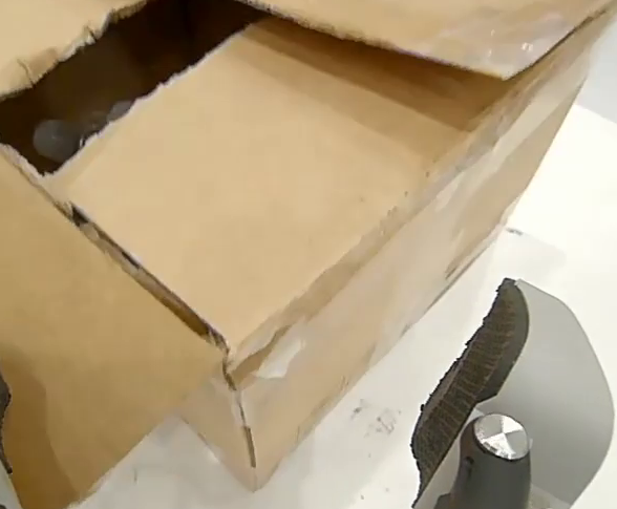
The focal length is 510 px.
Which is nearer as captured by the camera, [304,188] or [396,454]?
[304,188]

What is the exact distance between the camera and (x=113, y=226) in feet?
0.503

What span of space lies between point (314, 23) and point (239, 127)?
53mm

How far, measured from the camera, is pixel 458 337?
306 mm

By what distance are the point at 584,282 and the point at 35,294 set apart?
1.050 ft

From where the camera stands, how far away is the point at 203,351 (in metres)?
0.132

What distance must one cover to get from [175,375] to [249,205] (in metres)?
0.060

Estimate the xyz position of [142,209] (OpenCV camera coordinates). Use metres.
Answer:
(-0.056, -0.015, 0.157)

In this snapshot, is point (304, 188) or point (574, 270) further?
point (574, 270)

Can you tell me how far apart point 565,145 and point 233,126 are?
318 millimetres

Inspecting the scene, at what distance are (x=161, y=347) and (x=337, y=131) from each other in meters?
0.098

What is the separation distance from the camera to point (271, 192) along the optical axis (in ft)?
0.536

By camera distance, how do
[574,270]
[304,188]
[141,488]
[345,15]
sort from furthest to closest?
[574,270], [141,488], [345,15], [304,188]

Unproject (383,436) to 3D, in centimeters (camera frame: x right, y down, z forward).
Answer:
(3.7, 9.6, 26.9)

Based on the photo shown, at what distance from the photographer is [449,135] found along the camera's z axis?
0.592 ft

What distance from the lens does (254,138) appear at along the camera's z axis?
0.177 metres

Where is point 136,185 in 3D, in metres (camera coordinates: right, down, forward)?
(-0.060, -0.024, 0.163)

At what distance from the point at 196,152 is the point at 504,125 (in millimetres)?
117

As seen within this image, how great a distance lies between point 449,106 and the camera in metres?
0.189

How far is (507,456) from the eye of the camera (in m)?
0.076

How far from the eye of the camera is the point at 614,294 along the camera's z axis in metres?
0.329

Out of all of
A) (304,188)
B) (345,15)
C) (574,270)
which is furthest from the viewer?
(574,270)

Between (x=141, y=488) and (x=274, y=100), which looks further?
(x=141, y=488)
